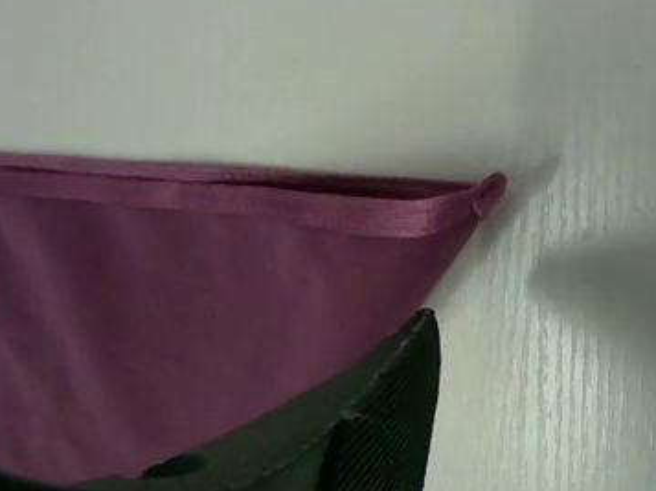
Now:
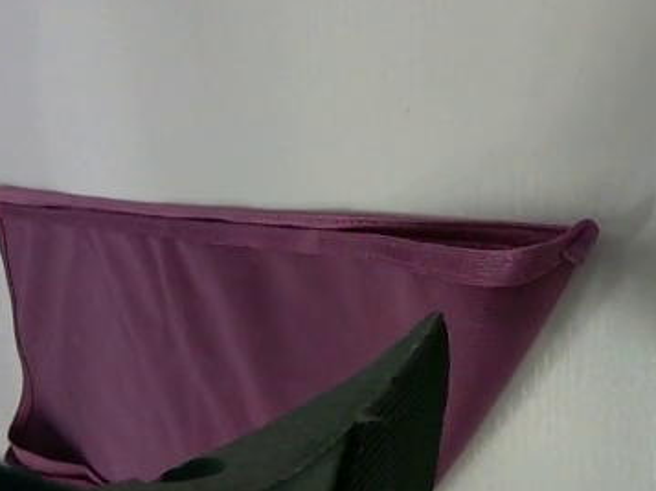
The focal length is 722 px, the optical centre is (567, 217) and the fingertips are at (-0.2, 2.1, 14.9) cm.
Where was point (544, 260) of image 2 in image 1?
[455, 211]
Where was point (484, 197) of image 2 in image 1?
[364, 151]
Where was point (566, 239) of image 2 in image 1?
[478, 192]
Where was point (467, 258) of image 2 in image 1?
[371, 209]
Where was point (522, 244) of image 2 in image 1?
[429, 195]
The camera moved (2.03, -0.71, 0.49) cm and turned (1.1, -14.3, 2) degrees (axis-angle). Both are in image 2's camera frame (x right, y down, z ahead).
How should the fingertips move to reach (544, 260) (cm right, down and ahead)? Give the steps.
Same point in image 1: (455, 211)
Lens distortion: small
Corrected for the turn = (455, 211) rotated by (-1.1, 14.3, -2) degrees = (636, 226)
Shift in x = 636 - 544 = 92 px
Pixels from centre = 636 - 567 = 69 px
Depth = (focal length * move right - pixels from centre * move ahead) / shift = (722 * 2.03 - 69 * 0.49) / 92 = (1465.66 - 33.81) / 92 = 1431.85 / 92 = 15.6 cm
Right of the camera = (x - centre x) * depth / focal length = (544 - 567) * 15.6 / 722 = -0.5 cm
Down from the camera = (y - centre y) * depth / focal length = (260 - 217) * 15.6 / 722 = 0.9 cm
Offset = (right, down, depth) - fingertips = (-0.5, 0.9, 15.6) - (-0.2, 2.1, 14.9) = (-0.3, -1.2, 0.7) cm
Would closing now pinch that exact spot? maybe
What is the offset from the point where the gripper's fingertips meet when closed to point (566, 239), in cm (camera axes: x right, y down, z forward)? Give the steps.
Same point in image 1: (478, 192)
Lens distortion: small
Corrected for the turn = (478, 192) rotated by (-1.1, 14.3, -2) degrees = (659, 206)
Shift in x = 659 - 566 = 93 px
Pixels from centre = 659 - 567 = 92 px
Depth = (focal length * move right - pixels from centre * move ahead) / shift = (722 * 2.03 - 92 * 0.49) / 93 = (1465.66 - 45.08) / 93 = 1420.58 / 93 = 15.3 cm
Right of the camera = (x - centre x) * depth / focal length = (566 - 567) * 15.3 / 722 = 0.0 cm
Down from the camera = (y - centre y) * depth / focal length = (239 - 217) * 15.3 / 722 = 0.5 cm
Offset = (right, down, depth) - fingertips = (0.0, 0.5, 15.3) - (-0.2, 2.1, 14.9) = (0.2, -1.6, 0.4) cm
Would closing now pinch that exact spot? maybe
